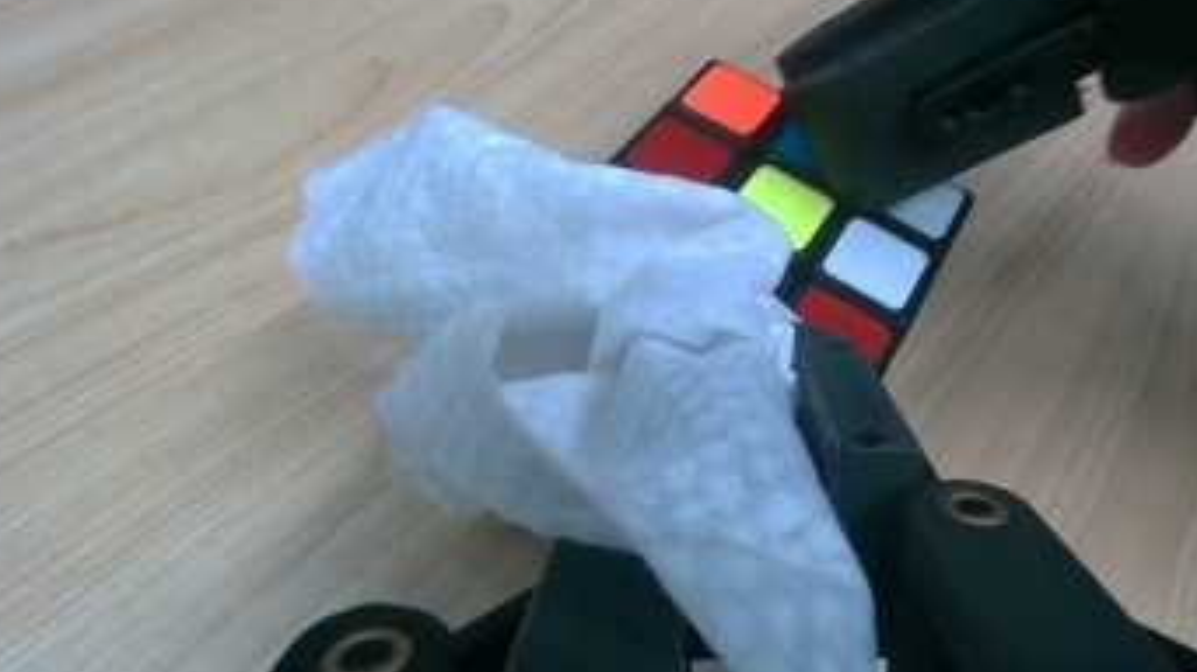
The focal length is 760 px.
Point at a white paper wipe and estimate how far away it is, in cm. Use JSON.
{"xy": [586, 407], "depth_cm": 7.2}
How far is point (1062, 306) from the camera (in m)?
0.200
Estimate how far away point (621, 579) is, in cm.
6.4
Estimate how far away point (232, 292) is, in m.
0.163
